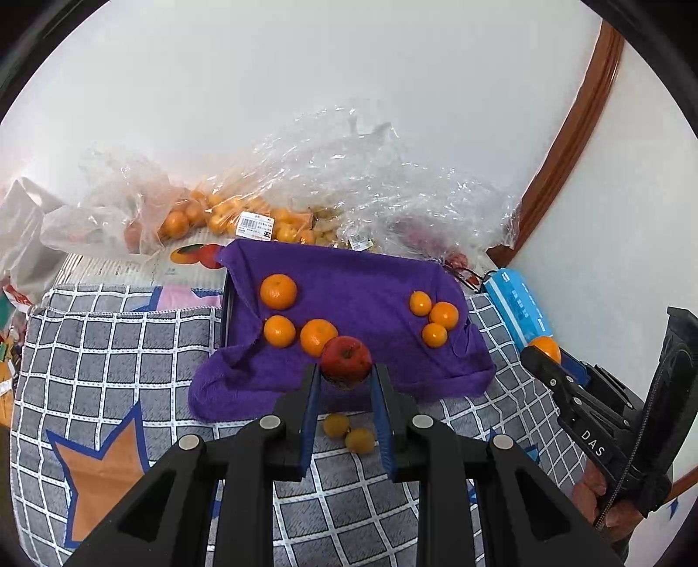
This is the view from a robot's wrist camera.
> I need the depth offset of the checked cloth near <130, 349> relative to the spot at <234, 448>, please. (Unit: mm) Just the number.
149
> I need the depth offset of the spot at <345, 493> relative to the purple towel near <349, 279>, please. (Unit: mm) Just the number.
-180
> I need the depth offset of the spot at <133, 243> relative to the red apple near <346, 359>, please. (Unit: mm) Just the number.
133
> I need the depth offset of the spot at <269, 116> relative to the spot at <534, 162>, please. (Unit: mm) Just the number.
-153
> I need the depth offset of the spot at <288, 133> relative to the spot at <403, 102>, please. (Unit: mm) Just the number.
-51
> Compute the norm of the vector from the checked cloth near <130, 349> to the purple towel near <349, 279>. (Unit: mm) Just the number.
294
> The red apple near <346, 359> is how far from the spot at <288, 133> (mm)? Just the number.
313
